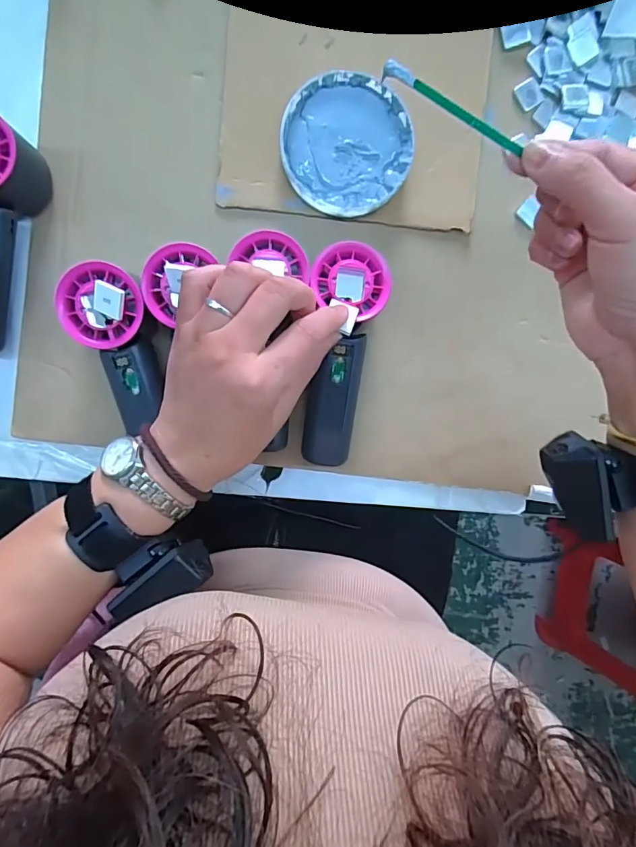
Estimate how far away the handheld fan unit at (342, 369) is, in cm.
35.6
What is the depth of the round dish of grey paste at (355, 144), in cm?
36.6
